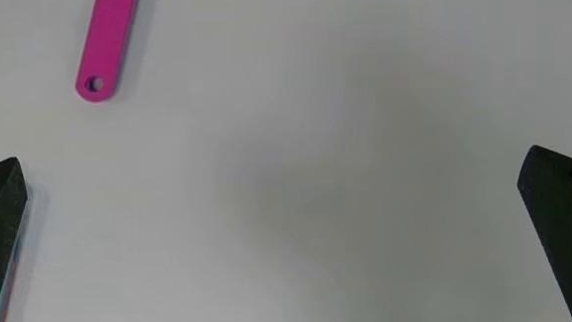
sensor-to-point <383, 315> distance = 327mm
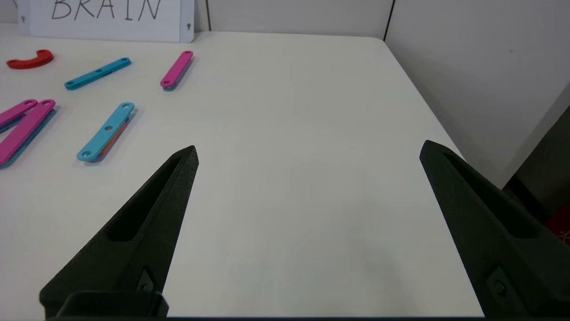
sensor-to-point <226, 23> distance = 636mm
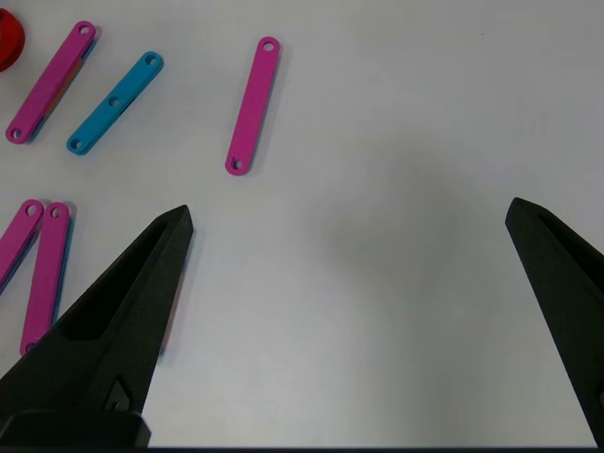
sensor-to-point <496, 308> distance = 321mm
